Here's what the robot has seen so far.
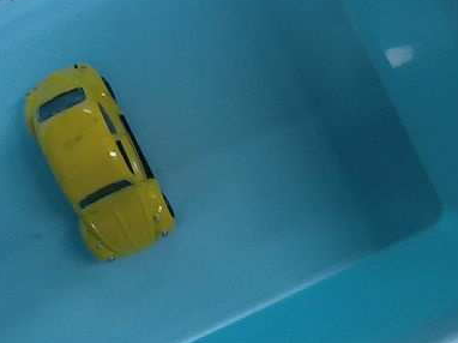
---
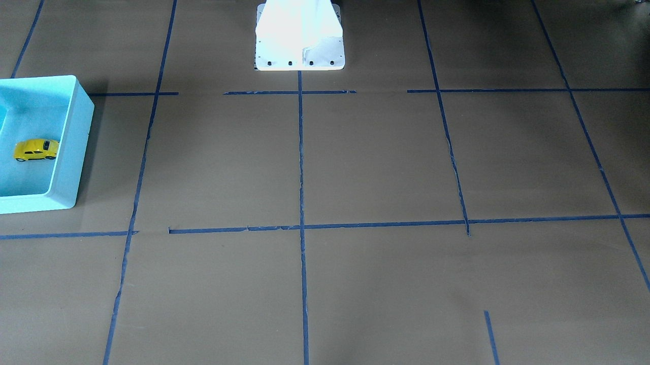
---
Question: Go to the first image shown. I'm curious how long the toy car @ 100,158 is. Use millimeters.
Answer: At its longest, the toy car @ 100,158 measures roughly 105 mm.

